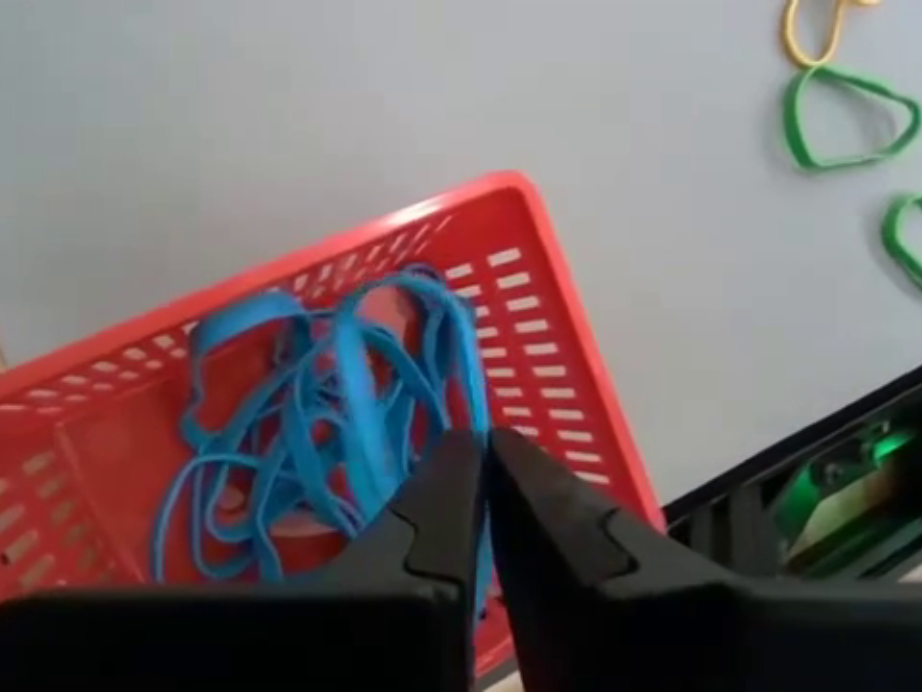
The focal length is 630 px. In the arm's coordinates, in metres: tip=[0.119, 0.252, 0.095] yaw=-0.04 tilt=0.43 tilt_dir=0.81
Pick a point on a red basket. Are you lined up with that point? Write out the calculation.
Red basket: pixel (571, 375)
Spot straight below the gripper: (373, 395)
Error right in the image ≈ 0.047 m
Error up in the image ≈ 0.009 m
Image right, in the arm's axes = (cos(yaw), sin(yaw)) = (cos(-0.04), sin(-0.04)) = (0.999, -0.040)
Image up, in the arm's axes = (-sin(yaw), cos(yaw)) = (0.040, 0.999)
Move = error right · image right + error up · image up = 0.047 · (0.999, -0.040) + 0.009 · (0.040, 0.999) = (0.047, 0.007) m
Target = tip + move = (0.119, 0.252) + (0.047, 0.007) = (0.166, 0.259) m
Distance to move = √(0.047² + 0.007²) = 0.048 m
Lined up (within 0.02 m)? 0.048 ≥ 0.02, so no
